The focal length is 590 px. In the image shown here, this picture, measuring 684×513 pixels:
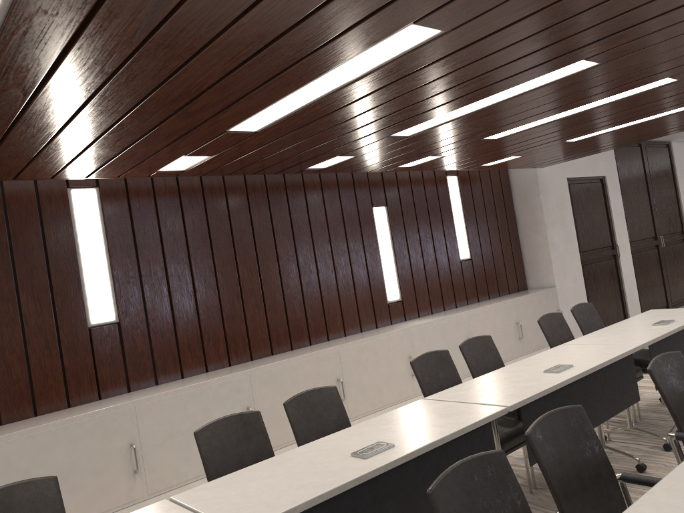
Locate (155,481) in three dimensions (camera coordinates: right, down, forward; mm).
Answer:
(-1323, 1595, 4196)

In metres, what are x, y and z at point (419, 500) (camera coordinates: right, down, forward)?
(0.32, 1.03, 2.49)

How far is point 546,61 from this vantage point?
3027mm

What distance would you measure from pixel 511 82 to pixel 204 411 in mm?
3159

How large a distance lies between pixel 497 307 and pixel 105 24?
19.1ft

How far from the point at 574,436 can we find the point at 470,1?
164cm

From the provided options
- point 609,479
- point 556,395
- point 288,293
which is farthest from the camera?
point 288,293

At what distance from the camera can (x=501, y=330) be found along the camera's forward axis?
6.92 m

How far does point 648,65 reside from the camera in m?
3.43

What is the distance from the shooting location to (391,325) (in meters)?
6.32

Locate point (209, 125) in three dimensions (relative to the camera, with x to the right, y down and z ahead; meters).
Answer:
(-0.72, -0.71, 3.21)

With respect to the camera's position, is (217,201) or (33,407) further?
(217,201)

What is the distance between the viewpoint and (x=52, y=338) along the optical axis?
4262mm

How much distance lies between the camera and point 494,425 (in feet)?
10.7

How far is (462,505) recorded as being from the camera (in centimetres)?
175

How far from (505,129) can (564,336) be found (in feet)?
5.83

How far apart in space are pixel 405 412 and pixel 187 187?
9.60 feet

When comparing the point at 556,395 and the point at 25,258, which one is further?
the point at 25,258

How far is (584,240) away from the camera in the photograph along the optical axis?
8.45 m

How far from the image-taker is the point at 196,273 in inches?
198

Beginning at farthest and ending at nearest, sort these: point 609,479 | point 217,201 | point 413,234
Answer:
point 413,234, point 217,201, point 609,479

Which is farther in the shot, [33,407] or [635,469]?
[33,407]

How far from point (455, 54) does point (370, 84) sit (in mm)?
456
